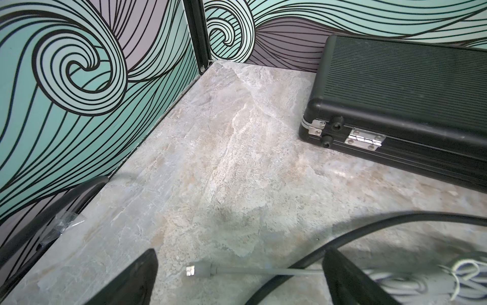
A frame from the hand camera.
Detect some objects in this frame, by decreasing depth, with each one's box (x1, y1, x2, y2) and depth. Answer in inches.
- black hard case: [299, 35, 487, 192]; 7.3 in
- thick black cable: [246, 212, 487, 305]; 6.1 in

